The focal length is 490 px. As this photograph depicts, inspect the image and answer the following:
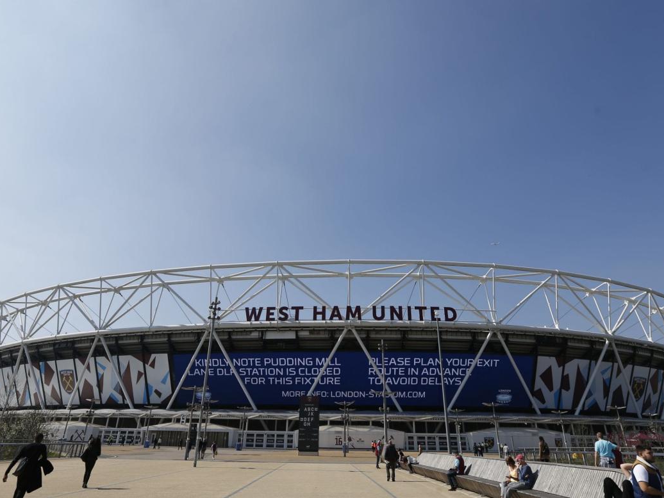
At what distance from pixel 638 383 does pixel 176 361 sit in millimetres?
54996

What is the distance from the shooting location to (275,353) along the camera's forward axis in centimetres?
5472

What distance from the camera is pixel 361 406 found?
5479 centimetres

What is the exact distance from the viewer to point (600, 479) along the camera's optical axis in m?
9.71

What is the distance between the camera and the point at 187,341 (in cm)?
5636

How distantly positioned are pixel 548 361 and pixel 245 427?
3428cm

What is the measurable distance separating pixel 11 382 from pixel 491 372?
62.2m

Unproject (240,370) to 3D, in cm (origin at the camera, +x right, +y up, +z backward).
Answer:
(-1022, -1361, -5538)

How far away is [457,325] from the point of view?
51912 millimetres

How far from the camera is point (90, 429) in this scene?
172 ft

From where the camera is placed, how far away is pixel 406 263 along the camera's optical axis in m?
55.0

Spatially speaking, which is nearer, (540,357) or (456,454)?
(456,454)

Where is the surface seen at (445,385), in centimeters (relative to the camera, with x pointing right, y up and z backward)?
(1241, -1502, -5422)

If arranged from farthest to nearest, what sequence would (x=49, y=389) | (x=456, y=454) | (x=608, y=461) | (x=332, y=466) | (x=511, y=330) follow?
1. (x=49, y=389)
2. (x=511, y=330)
3. (x=332, y=466)
4. (x=456, y=454)
5. (x=608, y=461)

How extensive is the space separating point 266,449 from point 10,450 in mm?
29389

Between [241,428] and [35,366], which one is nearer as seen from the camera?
[241,428]

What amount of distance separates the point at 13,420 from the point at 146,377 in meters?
22.5

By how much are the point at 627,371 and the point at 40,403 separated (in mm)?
73608

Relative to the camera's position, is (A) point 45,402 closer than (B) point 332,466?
No

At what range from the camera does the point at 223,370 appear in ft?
183

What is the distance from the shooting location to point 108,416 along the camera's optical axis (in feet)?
189

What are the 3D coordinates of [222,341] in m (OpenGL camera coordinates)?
(-12.34, -10.55, -55.88)

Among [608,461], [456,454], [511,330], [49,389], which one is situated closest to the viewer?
[608,461]
